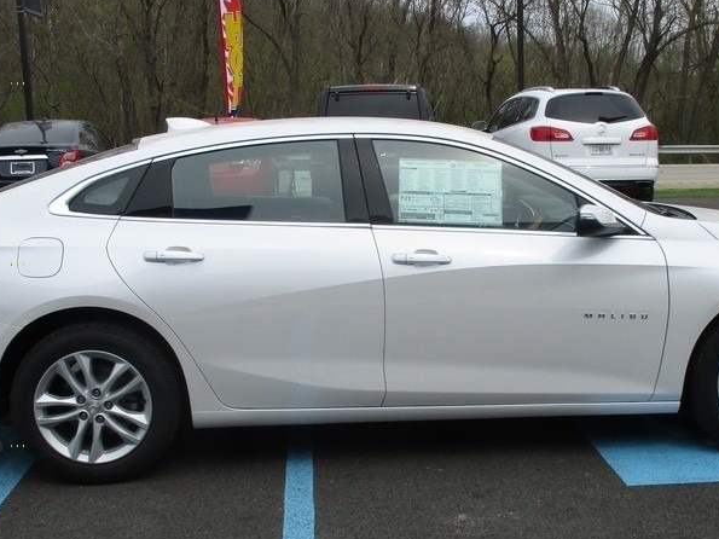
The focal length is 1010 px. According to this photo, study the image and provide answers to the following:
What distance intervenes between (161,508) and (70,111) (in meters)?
42.4

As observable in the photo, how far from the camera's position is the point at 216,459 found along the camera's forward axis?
4.70 meters

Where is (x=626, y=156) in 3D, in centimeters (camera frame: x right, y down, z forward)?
(356, -150, 1347)

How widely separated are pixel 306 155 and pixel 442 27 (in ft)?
131

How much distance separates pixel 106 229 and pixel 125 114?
3639 centimetres

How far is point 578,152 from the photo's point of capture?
13.5m

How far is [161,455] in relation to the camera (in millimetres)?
4376

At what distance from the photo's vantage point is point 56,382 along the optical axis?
14.1 feet

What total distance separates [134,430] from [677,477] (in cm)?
233

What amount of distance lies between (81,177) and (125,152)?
0.77ft

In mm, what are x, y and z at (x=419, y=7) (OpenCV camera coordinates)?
(2460, -10588, 41464)

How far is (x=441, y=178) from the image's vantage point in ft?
15.0

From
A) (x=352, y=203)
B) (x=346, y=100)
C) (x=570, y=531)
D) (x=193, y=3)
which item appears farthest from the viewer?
(x=193, y=3)

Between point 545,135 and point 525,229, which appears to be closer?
point 525,229

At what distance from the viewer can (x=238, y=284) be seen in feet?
14.1

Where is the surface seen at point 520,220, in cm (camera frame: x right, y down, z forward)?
(72, -22, 454)

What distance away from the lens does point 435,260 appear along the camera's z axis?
4.34m

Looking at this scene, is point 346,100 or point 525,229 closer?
point 525,229

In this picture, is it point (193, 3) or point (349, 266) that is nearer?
point (349, 266)

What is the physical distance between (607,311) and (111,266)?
7.00 feet

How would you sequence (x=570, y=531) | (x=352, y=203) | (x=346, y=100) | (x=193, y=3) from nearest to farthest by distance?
(x=570, y=531), (x=352, y=203), (x=346, y=100), (x=193, y=3)

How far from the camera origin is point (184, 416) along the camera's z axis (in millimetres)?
4523

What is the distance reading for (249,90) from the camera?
4325 cm
